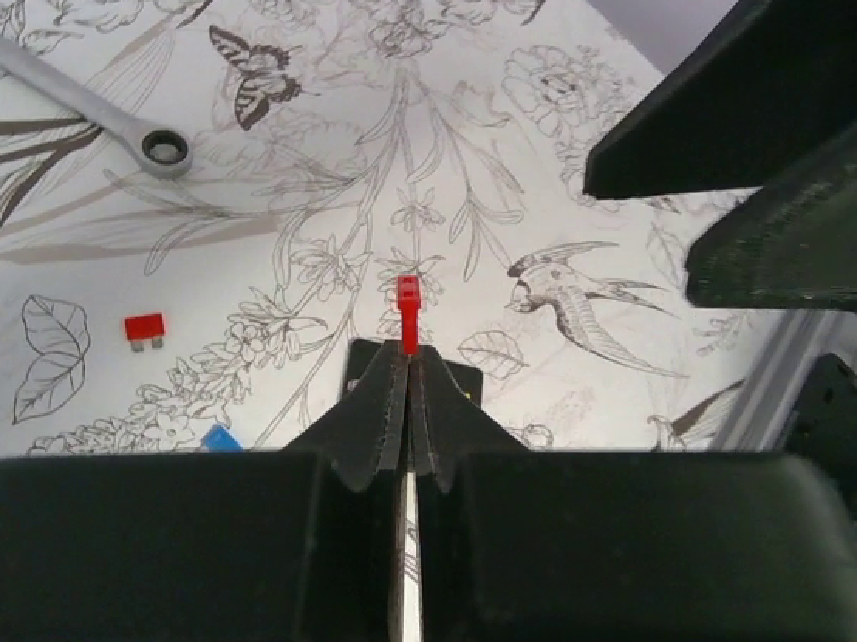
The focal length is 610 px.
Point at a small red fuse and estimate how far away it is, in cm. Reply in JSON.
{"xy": [139, 327], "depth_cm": 32.2}
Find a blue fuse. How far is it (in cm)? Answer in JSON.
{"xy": [218, 433], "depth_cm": 31.3}
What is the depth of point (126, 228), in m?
0.345
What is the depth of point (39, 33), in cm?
37.8
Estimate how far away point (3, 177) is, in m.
0.333
